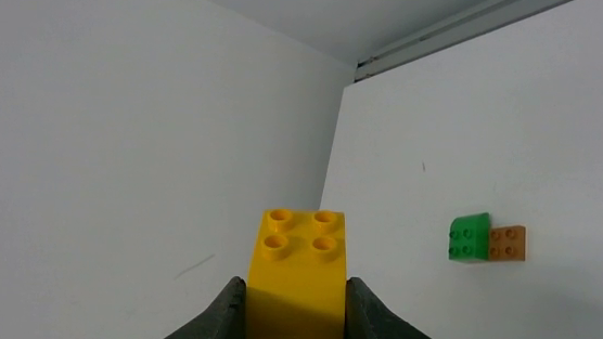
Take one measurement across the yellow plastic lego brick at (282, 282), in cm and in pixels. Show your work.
Actual size ≈ 3.2 cm
Opposite edges: (247, 282), (345, 282)
Size in pixels = 345 - 247 = 98 px
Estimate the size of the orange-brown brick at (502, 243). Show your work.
Actual size ≈ 3.1 cm
Opposite edges: (489, 243), (525, 243)
Size in pixels = 525 - 489 = 36 px
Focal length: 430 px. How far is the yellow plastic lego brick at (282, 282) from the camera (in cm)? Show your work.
Depth = focal length * actual size / size in pixels = 430 * 3.2 / 98 = 14.0 cm
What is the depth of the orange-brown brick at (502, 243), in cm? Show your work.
Depth = focal length * actual size / size in pixels = 430 * 3.1 / 36 = 37.0 cm
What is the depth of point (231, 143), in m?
0.716
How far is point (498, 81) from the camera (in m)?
0.443
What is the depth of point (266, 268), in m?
0.142
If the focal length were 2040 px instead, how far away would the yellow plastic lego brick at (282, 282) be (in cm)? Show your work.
Depth = focal length * actual size / size in pixels = 2040 * 3.2 / 98 = 66.6 cm
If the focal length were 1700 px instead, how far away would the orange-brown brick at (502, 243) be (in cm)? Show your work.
Depth = focal length * actual size / size in pixels = 1700 * 3.1 / 36 = 146.4 cm
